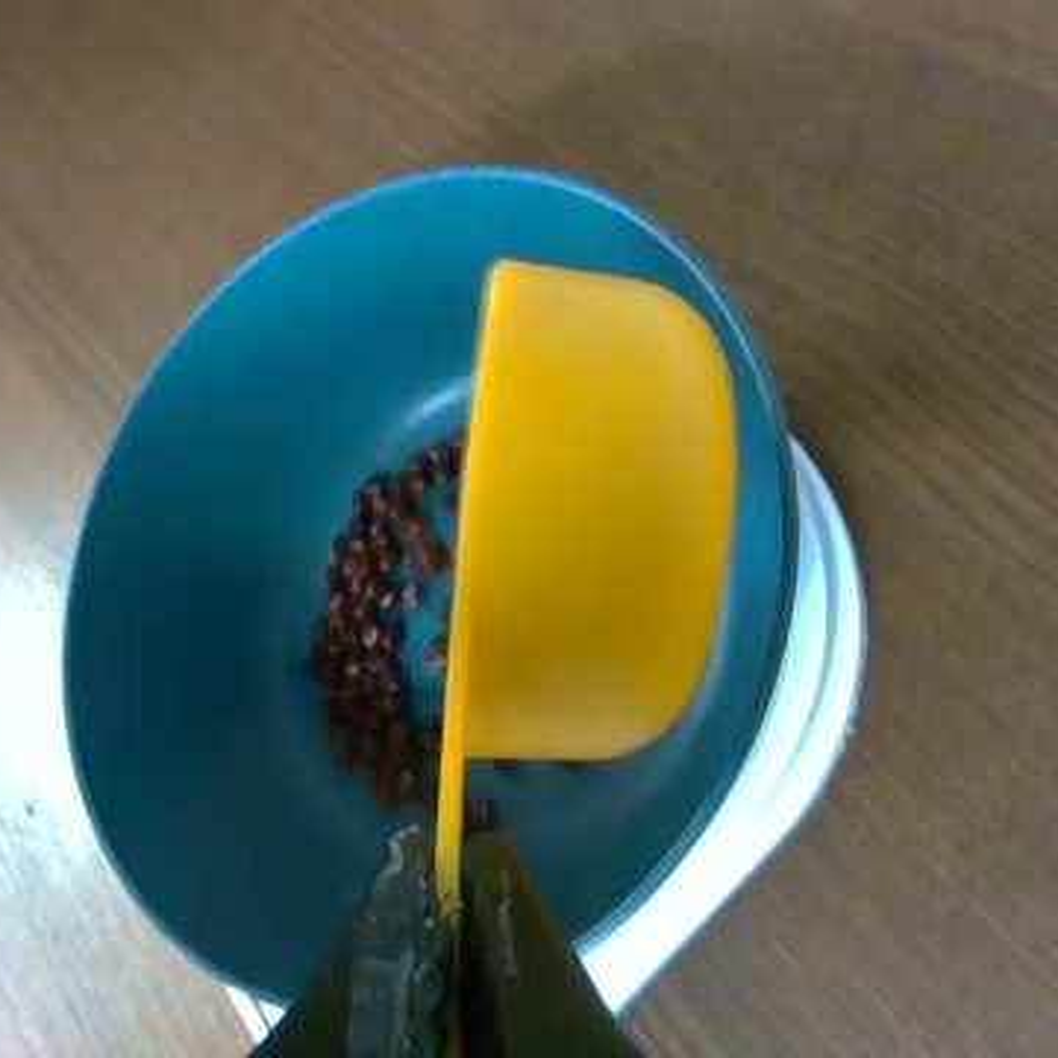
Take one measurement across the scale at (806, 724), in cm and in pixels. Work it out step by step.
Physical size ≈ 11.3 cm
Edge pixels: (663, 965), (846, 525)
Size in the image = √((846 − 663)² + (965 − 525)²) = 477 px
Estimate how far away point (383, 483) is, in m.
0.27
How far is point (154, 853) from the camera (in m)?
0.20
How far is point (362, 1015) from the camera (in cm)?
5.9
